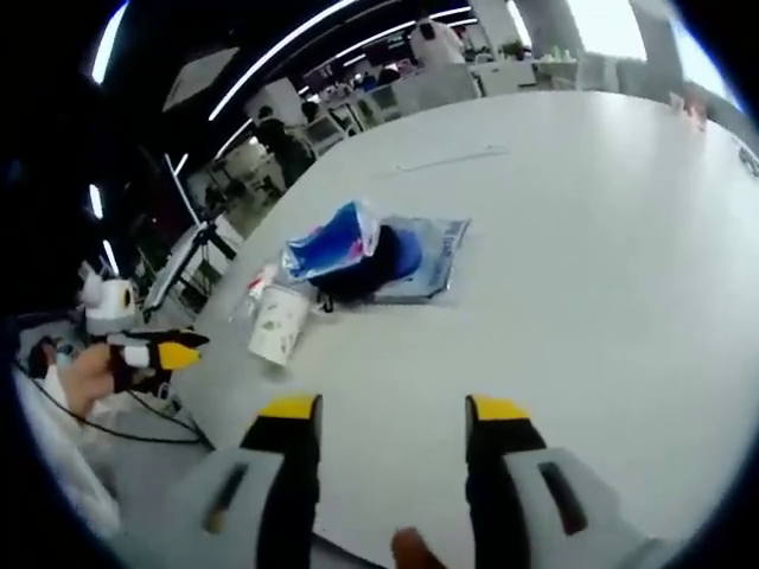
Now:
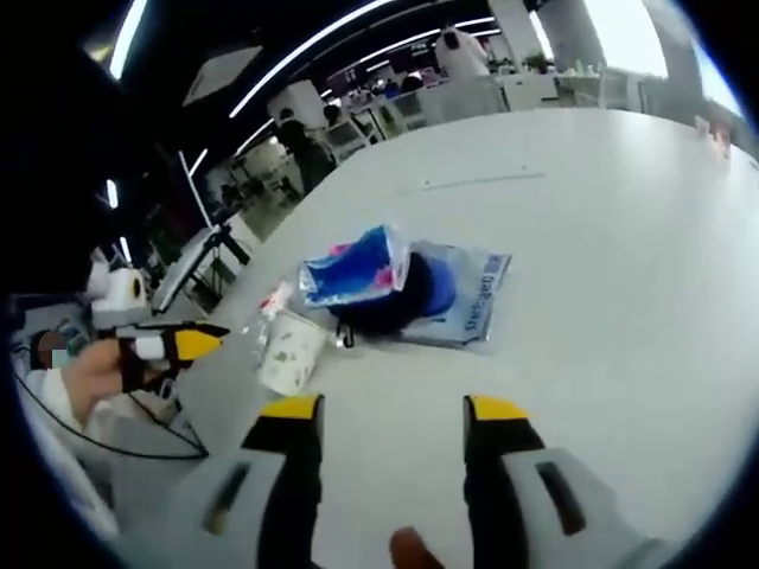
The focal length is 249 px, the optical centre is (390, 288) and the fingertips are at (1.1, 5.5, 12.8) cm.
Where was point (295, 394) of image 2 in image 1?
[284, 363]
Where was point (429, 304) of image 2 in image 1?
[398, 267]
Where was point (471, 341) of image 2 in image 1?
[434, 294]
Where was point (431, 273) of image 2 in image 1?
[399, 242]
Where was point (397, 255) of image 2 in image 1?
[367, 226]
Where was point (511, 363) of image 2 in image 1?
[471, 314]
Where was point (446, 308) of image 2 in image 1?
[413, 270]
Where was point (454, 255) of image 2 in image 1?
[421, 226]
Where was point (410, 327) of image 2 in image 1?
[382, 289]
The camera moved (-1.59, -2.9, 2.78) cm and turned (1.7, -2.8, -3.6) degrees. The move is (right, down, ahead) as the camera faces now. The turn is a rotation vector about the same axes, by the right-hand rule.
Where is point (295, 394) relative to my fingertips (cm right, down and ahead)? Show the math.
Match in image 1: (284, 363)
Lens distortion: too large to triangulate
Estimated depth ≈ 23.3 cm
Right of the camera ≈ -10.0 cm
Down from the camera ≈ 11.2 cm
From the fingertips = (right, down, depth) - fingertips = (-10.0, 11.2, 23.3) - (1.1, 5.5, 12.8) = (-11.1, 5.7, 10.5) cm
Would the fingertips close on that exact spot? no
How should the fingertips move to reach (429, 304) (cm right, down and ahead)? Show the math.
Match in image 1: (398, 267)
Lens distortion: small
With the camera's turn undone = (398, 267) rotated by (-1.7, 2.8, 3.6) degrees = (411, 275)
Parallax in y = 275 - 304 = -29 px
Pixels from centre = 275 - 288 = -13 px
Depth = (focal length * move down - pixels from centre * move ahead) / parallax = (249 * (-2.9) - (-13) * 2.78) / (-29) = (-722.1 - (-36.14)) / (-29) = -685.96 / (-29) = 23.7 cm
Right of the camera = (x - centre x) * depth / focal length = (429 - 390) * 23.7 / 249 = 3.7 cm
Down from the camera = (y - centre y) * depth / focal length = (304 - 288) * 23.7 / 249 = 1.5 cm
From the fingertips = (right, down, depth) - fingertips = (3.7, 1.5, 23.7) - (1.1, 5.5, 12.8) = (2.6, -4.0, 10.9) cm
Would the fingertips close on that exact spot? no
